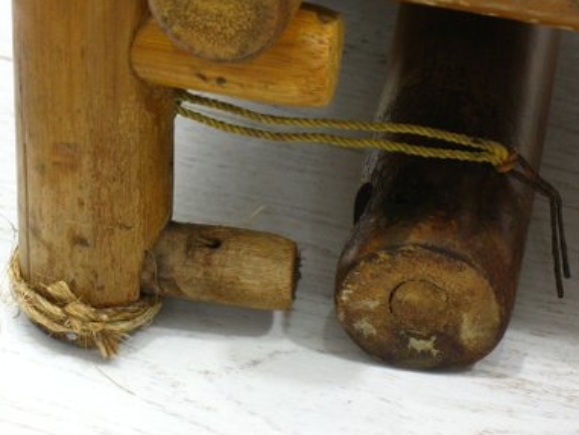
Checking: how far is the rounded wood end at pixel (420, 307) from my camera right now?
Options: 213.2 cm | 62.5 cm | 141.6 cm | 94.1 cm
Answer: 62.5 cm
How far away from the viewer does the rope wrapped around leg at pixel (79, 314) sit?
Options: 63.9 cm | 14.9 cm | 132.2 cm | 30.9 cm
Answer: 63.9 cm
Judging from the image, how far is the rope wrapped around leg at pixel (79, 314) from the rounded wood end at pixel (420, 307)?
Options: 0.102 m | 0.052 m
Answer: 0.102 m
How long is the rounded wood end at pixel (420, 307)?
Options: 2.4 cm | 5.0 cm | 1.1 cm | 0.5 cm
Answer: 5.0 cm
